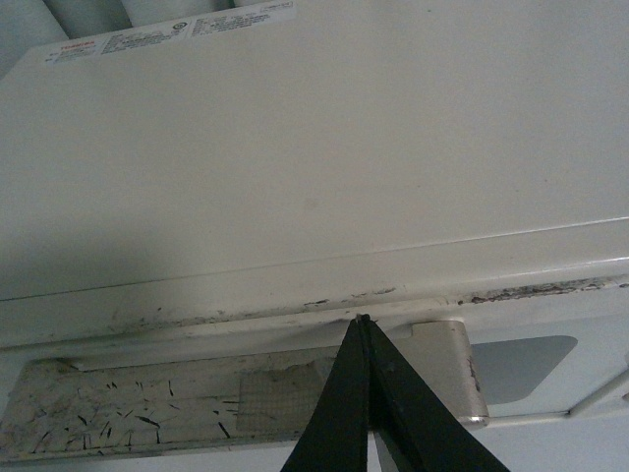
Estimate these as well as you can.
**Determine the distance from the handle seen at <197, 397> to pixel <2, 165>. Answer in metres.**
About 0.131 meters apart.

**What's farther from the viewpoint: pixel <2, 165> or pixel <580, 216>?**
I'd go with pixel <2, 165>.

**Tell me the distance from the viewpoint to pixel <553, 240>. Answer in metres.**
I'd say 0.096 meters.

**State how much farther from the camera pixel <205, 26> is than the handle seen at <197, 397>. Answer in metres.**
Pixel <205, 26> sits 0.120 meters further back.

